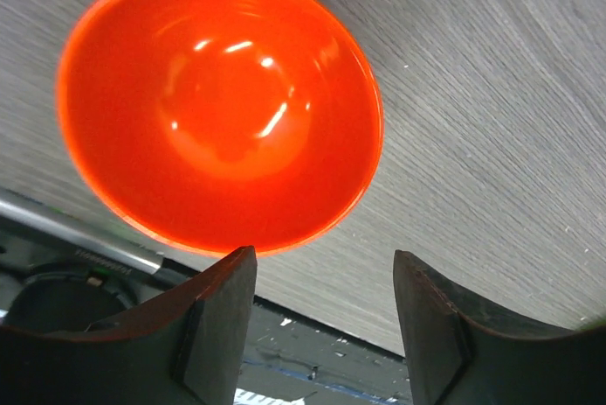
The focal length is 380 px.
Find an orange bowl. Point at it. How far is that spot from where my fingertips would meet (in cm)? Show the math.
Where the fingertips would meet: at (321, 257), depth ≈ 14.9 cm
Orange bowl: at (219, 108), depth ≈ 17.1 cm
Forward = object depth - fingertip depth = 17.1 - 14.9 = 2.2 cm
Right of the fingertips ≈ -4.7 cm
Down from the fingertips ≈ -6.5 cm
Total distance = sqrt(forward^2 + right^2 + down^2) = sqrt(2.2^2 + (-4.7)^2 + (-6.5)^2) = 8.3 cm
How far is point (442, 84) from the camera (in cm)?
19.0
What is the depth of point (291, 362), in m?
0.326
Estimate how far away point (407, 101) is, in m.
0.194
